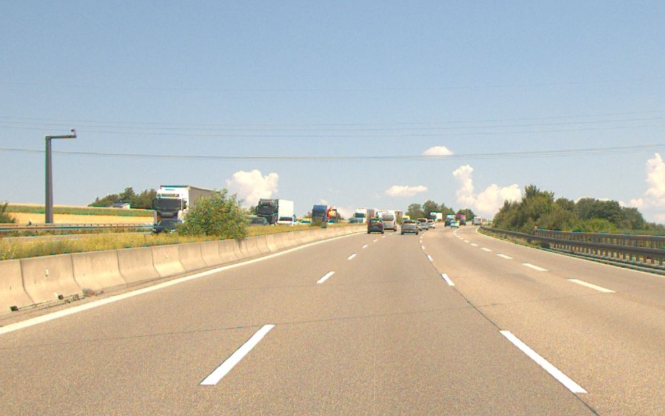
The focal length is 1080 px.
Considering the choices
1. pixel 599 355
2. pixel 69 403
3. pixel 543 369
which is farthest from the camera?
pixel 599 355

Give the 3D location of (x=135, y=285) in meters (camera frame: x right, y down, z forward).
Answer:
(-4.55, 1.71, 25.41)

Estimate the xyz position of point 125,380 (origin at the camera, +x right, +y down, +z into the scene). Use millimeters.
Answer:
(-2000, 1599, 10650)

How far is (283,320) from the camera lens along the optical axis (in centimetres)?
1743

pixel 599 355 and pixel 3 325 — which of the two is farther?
pixel 3 325

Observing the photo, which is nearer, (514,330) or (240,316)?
(514,330)

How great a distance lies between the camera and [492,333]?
15.5 m

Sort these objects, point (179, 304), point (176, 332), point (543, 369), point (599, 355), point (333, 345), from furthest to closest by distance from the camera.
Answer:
point (179, 304) > point (176, 332) > point (333, 345) > point (599, 355) > point (543, 369)

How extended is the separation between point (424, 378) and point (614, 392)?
6.30ft

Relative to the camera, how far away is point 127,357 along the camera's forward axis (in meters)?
12.4

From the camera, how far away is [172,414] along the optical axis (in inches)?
342

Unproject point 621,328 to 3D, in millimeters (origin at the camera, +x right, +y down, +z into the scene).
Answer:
(4461, 1772, 16543)

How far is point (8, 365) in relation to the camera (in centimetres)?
1158

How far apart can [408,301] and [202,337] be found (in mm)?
8186

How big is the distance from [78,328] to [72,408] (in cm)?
690

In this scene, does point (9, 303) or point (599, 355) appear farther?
point (9, 303)

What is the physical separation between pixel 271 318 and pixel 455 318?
3078mm

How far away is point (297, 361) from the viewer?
12197 mm

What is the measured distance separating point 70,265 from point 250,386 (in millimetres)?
11821

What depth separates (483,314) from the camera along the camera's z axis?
1895cm

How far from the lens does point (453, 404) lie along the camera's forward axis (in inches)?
363

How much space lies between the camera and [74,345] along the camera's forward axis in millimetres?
13535

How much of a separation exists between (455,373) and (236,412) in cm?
325
